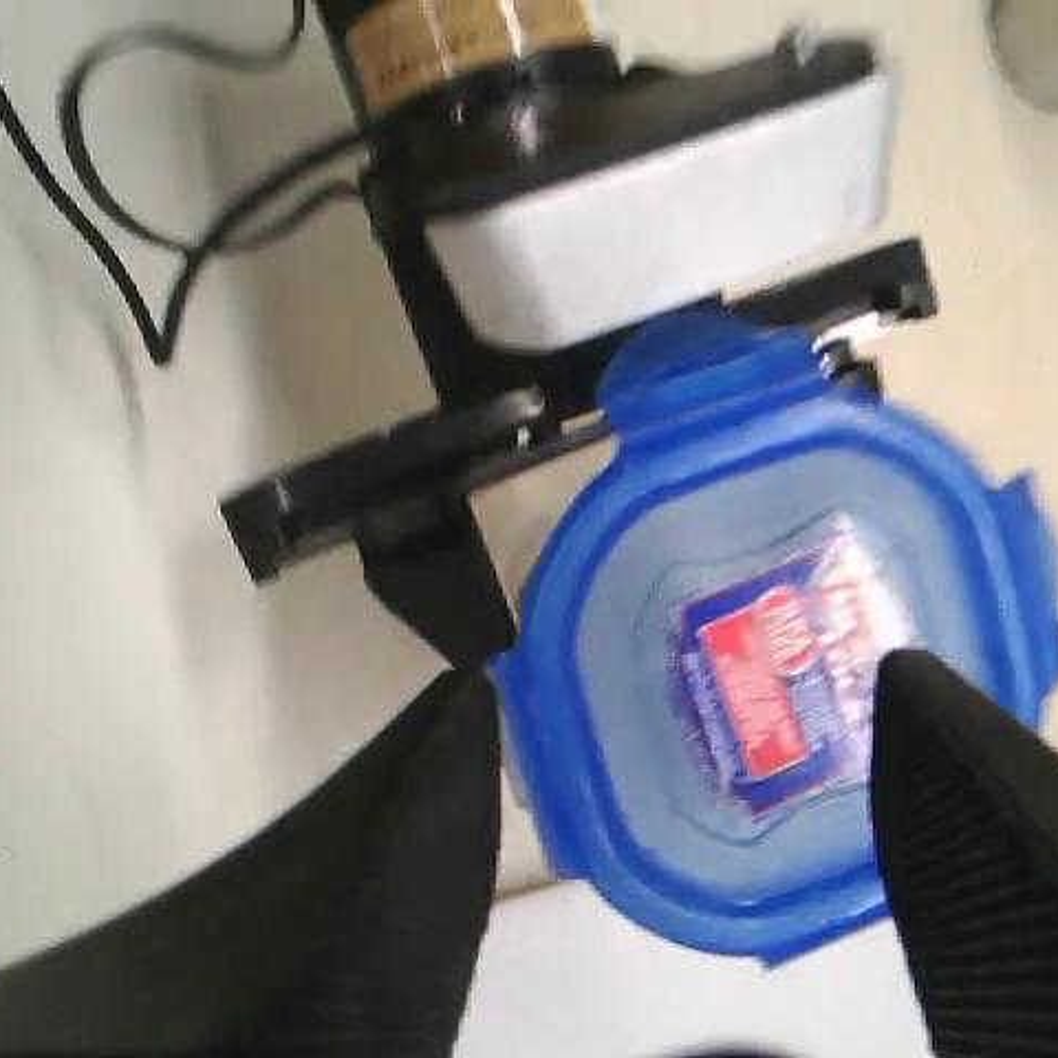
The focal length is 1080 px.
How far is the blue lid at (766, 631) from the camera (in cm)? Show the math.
True span ≈ 9.5 cm
Edge pixels: (598, 889), (909, 415)
Span in the image = sqrt((909 - 598)^2 + (889 - 415)^2) = 567 px
Distance from the camera = focal length * true span / span in the image = 1080 * 9.5 / 567 = 18.1 cm
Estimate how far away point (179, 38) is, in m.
0.318
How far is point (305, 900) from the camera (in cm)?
7.0
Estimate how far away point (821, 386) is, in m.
0.190
